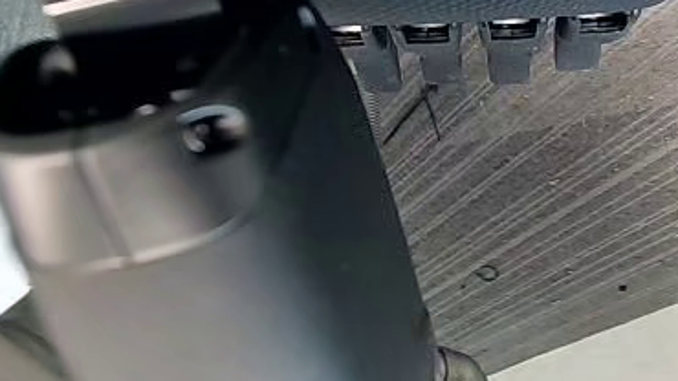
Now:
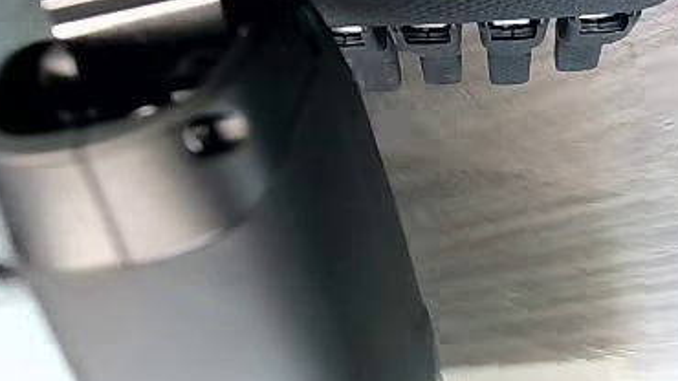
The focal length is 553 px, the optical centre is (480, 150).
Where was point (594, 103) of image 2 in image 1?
out of view
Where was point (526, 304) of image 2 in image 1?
out of view
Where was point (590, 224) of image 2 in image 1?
out of view
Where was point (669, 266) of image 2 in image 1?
out of view
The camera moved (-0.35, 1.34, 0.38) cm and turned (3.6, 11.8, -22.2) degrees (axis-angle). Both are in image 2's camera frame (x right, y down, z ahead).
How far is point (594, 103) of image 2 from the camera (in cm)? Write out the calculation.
Match in image 1: out of view, so can't triangulate
Depth by eye ≈ 72.3 cm
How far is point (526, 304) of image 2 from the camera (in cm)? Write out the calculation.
Match in image 1: out of view, so can't triangulate
Depth by eye ≈ 90.9 cm
